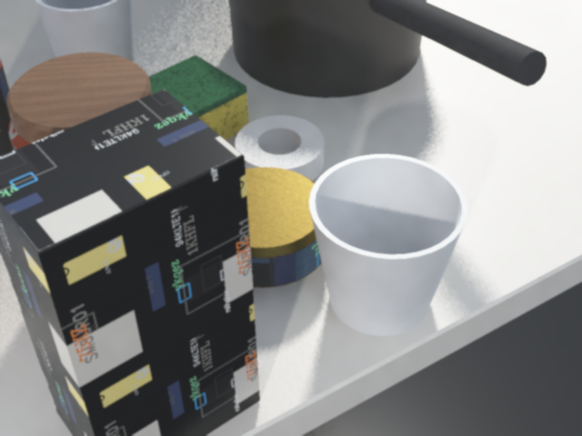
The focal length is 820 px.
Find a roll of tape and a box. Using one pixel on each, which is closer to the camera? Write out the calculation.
Roll of tape: at (283, 138), depth ~ 61.6 cm
Box: at (135, 271), depth ~ 33.4 cm
Comparison: 33.4 < 61.6
Closer to the camera: box
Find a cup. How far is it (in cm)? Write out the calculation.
Location: (385, 223)
Edge pixels: (340, 319), (409, 157)
Apparent size = sqrt((409 - 340)**2 + (319 - 157)**2) = 176 px
Real size ~ 10.5 cm
Distance = focal length * real size / apparent size = 820 * 10.5 / 176 = 48.9 cm
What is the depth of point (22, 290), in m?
0.363
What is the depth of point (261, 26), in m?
0.648
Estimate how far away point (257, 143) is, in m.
0.600
